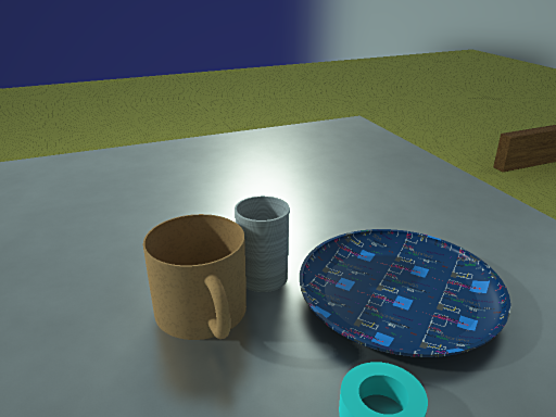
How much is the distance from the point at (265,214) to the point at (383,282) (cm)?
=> 12.6cm
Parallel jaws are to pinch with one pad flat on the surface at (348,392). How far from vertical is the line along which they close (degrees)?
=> 1°
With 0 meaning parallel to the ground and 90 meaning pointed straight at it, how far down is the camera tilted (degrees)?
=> 28°
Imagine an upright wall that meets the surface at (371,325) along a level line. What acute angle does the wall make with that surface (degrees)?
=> 90°
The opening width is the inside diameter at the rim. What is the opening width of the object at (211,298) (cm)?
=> 7.7cm
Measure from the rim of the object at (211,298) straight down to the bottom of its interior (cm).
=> 6.9cm
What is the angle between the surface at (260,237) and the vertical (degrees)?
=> 1°
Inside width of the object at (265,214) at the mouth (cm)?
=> 4.5cm
